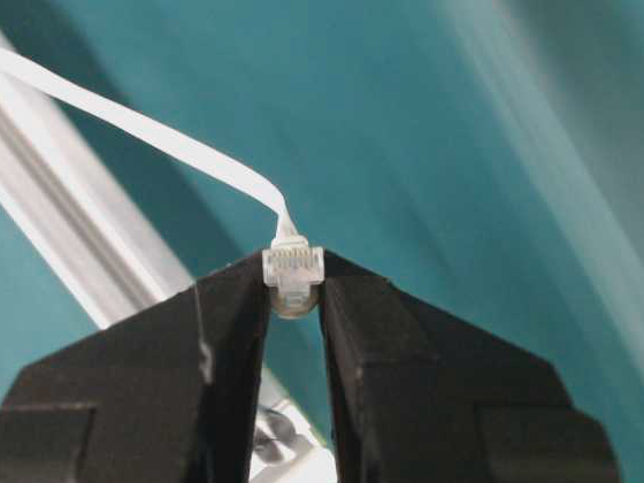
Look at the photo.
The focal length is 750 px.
The spot at pixel (x=296, y=328) or the spot at pixel (x=86, y=467): which one is nearer the camera?
A: the spot at pixel (x=296, y=328)
B: the spot at pixel (x=86, y=467)
=> B
How far apart are the spot at pixel (x=635, y=122) and the spot at pixel (x=296, y=328) in real space, point to point?
A: 0.323 m
B: 0.167 m
=> B
In the actual world, the spot at pixel (x=268, y=154) is how far from the spot at pixel (x=585, y=150)?
A: 0.217 m
B: 0.130 m
=> B
In this picture, how far from the camera is the spot at pixel (x=539, y=464)?
A: 0.019 m
B: 0.030 m
C: 0.071 m
D: 0.046 m
=> C
